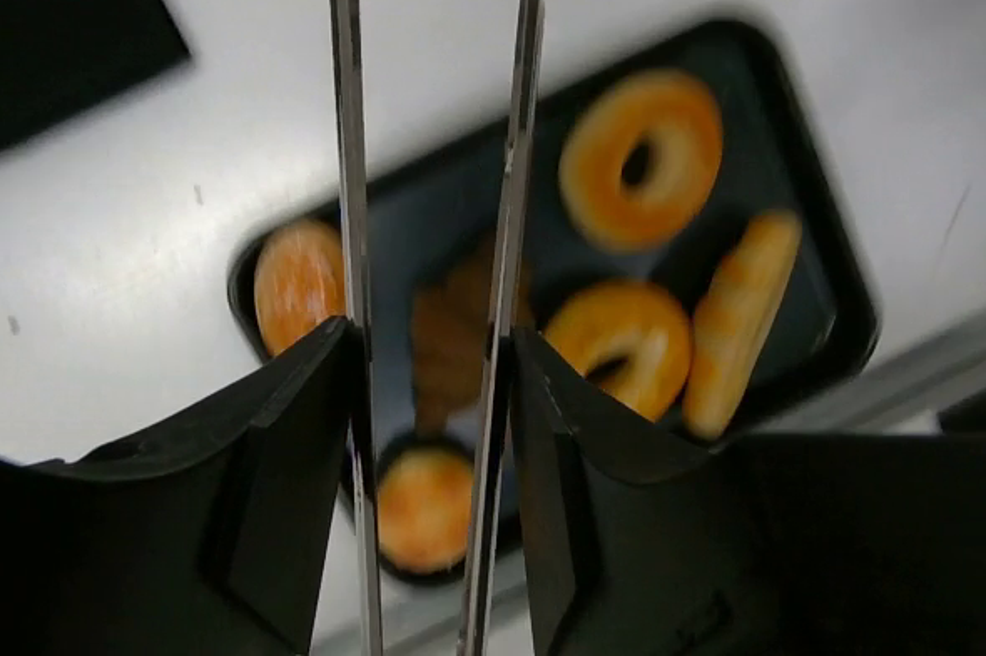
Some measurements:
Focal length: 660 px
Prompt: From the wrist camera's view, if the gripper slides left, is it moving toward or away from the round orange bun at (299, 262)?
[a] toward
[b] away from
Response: [a]

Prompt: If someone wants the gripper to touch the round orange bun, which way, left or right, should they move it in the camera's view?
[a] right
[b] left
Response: [b]

